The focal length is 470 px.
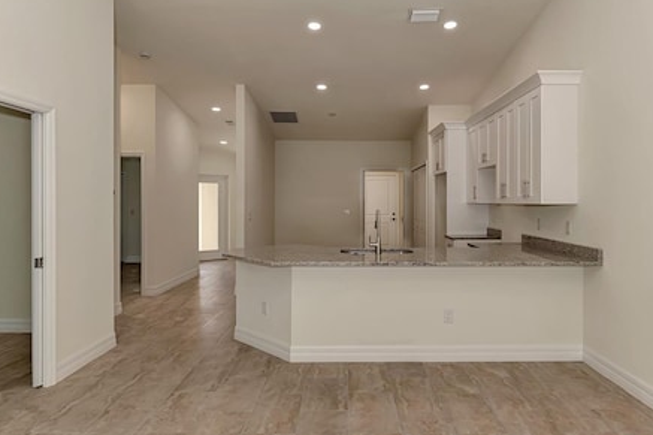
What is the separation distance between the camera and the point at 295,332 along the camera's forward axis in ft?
12.6

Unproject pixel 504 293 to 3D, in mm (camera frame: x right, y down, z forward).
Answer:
(1456, 620, 3777)

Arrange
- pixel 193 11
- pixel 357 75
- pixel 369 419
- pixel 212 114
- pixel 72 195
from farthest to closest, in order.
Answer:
pixel 212 114 → pixel 357 75 → pixel 193 11 → pixel 72 195 → pixel 369 419

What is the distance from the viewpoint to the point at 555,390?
3151 millimetres

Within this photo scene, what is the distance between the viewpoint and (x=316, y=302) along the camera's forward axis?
150 inches

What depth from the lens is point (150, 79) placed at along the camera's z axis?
21.3 feet

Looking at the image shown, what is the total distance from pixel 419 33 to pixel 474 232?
2.64 metres

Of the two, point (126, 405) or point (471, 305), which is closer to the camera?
point (126, 405)

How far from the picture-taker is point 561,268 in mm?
3717

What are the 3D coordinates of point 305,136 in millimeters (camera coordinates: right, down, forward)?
(-446, -1783, 10275)

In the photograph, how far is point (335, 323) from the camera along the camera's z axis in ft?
12.5

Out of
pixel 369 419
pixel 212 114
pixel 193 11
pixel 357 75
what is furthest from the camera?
pixel 212 114

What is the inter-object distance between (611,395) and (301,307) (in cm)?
228

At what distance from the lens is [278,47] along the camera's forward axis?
17.4ft

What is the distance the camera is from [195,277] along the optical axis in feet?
27.3

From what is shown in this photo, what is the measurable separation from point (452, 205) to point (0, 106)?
481cm

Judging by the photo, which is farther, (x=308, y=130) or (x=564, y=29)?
(x=308, y=130)

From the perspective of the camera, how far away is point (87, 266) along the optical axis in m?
3.83

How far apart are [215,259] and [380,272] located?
26.2ft

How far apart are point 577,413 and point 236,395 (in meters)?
2.14

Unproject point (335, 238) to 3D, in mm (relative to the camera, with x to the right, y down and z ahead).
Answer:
(223, 472, 10790)

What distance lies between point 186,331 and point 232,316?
716 millimetres

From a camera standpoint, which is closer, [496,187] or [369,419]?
[369,419]
